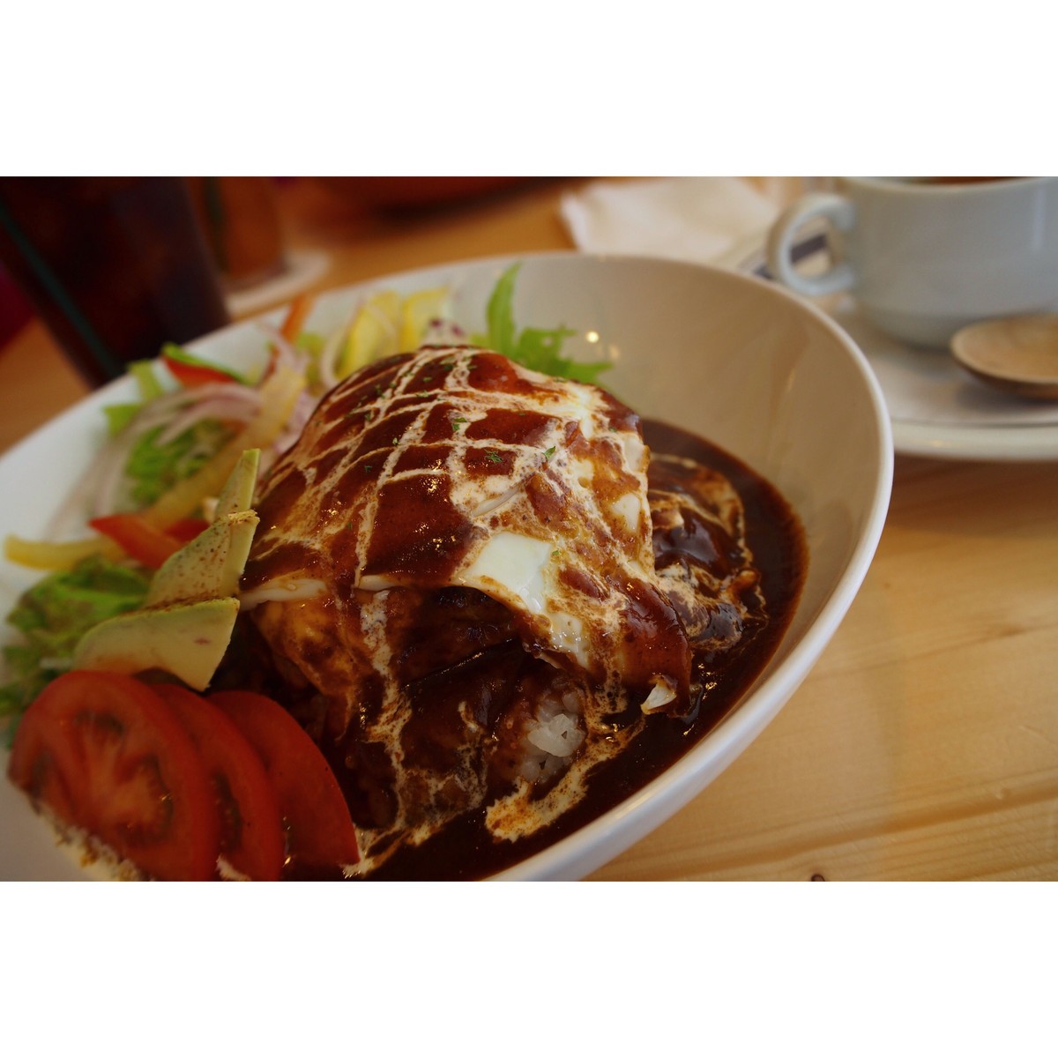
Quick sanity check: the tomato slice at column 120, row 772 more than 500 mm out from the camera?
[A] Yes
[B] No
[B]
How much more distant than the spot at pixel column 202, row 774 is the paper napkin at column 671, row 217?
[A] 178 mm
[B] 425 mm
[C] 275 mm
[C]
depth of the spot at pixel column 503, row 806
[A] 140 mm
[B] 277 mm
[B]
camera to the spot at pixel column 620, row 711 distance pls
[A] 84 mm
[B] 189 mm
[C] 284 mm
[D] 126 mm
[C]
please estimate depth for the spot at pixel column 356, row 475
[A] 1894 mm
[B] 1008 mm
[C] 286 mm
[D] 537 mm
[C]
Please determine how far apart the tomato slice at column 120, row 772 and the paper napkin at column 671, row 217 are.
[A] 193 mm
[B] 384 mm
[B]
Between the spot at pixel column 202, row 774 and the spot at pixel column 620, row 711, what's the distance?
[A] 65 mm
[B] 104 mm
[B]
